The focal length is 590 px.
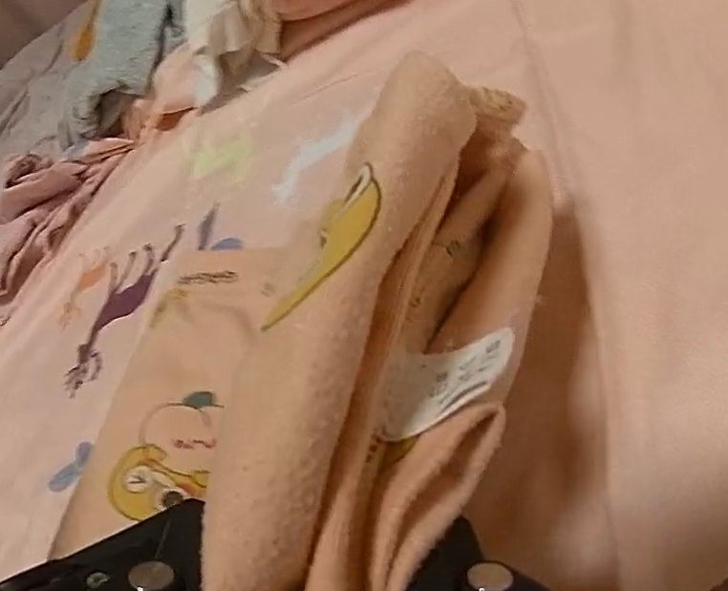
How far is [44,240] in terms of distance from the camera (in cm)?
50.6

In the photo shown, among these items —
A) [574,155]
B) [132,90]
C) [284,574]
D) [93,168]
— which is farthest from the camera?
[93,168]

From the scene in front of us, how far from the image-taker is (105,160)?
1.839 feet

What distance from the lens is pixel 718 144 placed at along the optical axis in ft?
0.546

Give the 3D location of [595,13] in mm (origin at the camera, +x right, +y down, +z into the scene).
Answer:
(113, -135, 244)

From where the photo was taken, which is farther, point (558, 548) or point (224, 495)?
point (558, 548)

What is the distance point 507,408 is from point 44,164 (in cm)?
61.1

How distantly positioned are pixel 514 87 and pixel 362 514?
0.713ft

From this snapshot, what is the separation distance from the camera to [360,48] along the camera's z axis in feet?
1.197

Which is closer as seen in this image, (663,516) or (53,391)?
(663,516)

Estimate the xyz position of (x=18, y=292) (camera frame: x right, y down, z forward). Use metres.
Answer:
(-0.329, -0.005, 0.492)

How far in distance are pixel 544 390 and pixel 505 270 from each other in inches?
2.23

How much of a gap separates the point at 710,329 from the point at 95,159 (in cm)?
58.2

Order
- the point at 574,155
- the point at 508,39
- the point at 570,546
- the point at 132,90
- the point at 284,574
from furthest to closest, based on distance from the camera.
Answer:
the point at 132,90
the point at 508,39
the point at 574,155
the point at 570,546
the point at 284,574

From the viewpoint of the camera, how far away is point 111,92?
20.28 inches

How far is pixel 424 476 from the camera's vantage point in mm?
88

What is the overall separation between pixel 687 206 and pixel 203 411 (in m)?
0.161

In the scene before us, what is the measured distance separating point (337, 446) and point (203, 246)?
10.37 inches

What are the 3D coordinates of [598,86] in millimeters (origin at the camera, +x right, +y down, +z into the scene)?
(97, -86, 217)

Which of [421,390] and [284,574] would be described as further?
[421,390]

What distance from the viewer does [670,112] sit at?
0.187 m

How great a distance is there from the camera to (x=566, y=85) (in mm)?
228

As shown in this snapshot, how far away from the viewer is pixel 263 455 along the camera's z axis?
7.8 cm
